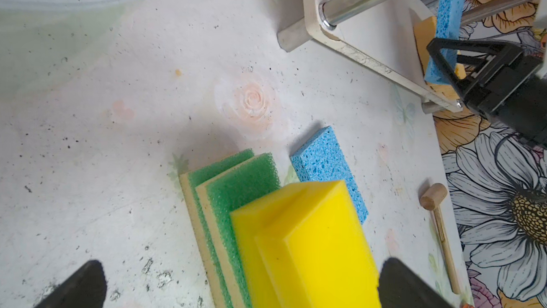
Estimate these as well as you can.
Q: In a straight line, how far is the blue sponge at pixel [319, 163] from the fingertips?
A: About 245 millimeters
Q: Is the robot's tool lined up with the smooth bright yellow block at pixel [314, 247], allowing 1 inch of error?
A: No
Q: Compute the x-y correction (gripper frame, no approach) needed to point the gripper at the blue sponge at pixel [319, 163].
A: Right: 89 millimeters, down: 102 millimeters
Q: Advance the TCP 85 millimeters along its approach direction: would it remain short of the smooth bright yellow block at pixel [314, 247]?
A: No
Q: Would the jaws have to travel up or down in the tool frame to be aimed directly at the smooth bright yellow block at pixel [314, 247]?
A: Down
